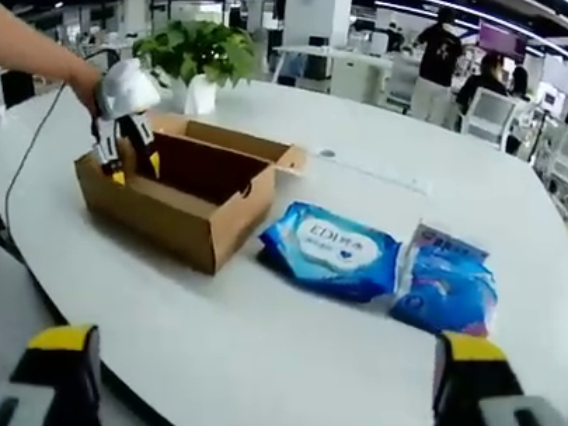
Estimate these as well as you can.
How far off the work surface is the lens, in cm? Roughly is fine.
The camera is at 28 cm.
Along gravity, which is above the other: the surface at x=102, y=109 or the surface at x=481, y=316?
It's the surface at x=102, y=109.
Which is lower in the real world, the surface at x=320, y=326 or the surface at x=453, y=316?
It's the surface at x=320, y=326.
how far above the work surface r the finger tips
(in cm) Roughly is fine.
The tips are 17 cm up.
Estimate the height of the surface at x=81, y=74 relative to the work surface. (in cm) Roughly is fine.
It's 23 cm up.
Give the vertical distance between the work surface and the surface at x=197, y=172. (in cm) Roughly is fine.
It's 4 cm up.
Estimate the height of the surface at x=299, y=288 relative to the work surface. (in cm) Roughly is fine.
It's 0 cm up.
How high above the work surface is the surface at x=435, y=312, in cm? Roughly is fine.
It's 3 cm up.
